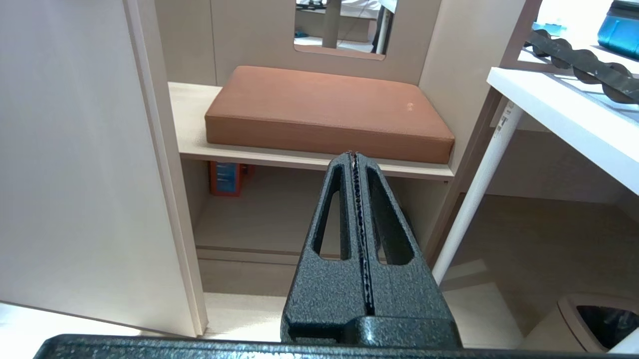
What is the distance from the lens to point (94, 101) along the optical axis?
0.510 metres

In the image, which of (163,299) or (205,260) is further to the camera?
(205,260)

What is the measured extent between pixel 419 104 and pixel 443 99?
76 mm

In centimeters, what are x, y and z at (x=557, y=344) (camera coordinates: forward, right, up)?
(74.3, 55.3, -37.7)

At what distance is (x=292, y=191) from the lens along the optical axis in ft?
4.205

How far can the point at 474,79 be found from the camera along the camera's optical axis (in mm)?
811

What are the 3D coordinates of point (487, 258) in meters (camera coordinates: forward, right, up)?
(1.204, 0.629, -0.284)

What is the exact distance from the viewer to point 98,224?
681mm

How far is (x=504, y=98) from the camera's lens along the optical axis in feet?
2.454

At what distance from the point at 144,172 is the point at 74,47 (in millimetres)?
214

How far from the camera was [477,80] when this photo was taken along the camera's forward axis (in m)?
0.794

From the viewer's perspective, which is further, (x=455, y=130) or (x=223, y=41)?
(x=223, y=41)

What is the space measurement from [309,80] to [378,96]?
0.242 m

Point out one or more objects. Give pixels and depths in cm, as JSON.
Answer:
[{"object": "bench", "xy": [324, 112], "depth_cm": 90.9}]

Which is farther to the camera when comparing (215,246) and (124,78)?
(215,246)

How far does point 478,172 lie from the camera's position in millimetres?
800

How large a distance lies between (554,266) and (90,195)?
4.916 feet

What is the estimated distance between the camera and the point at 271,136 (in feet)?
2.840
